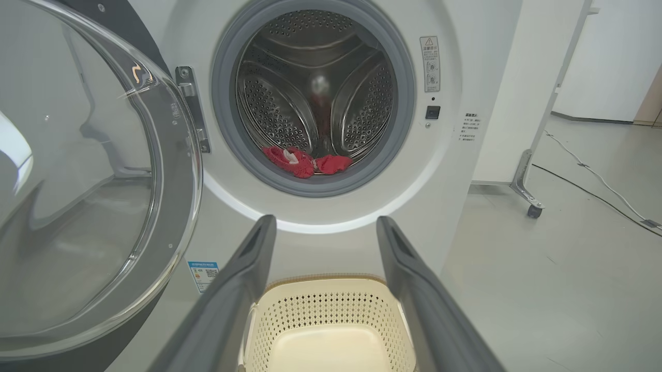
Question: Point (520,212) or point (295,327), farther from camera?
Answer: point (520,212)

Question: Point (430,170) or point (361,254), farther from camera?
Answer: point (361,254)

Question: Point (438,98) or point (493,327), farther from camera?
Answer: point (493,327)

Question: how far away is point (344,171) from the camera in this shot
Answer: approximately 19.4 inches

Question: What's the length of the vector from point (438,98) to point (361,254)?
Answer: approximately 13.1 inches

Question: What distance separates point (344,171) from point (295,327)?
Answer: approximately 14.1 inches

